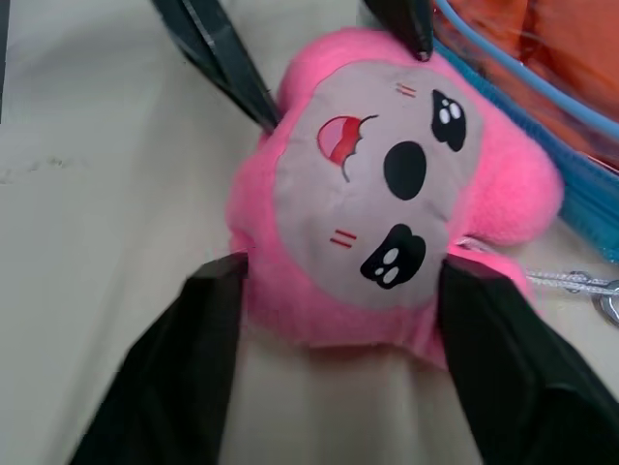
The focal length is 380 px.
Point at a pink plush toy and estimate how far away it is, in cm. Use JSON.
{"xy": [388, 162], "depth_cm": 9.0}
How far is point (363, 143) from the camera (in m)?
0.091
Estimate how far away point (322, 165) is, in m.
0.089
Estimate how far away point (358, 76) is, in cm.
9.7
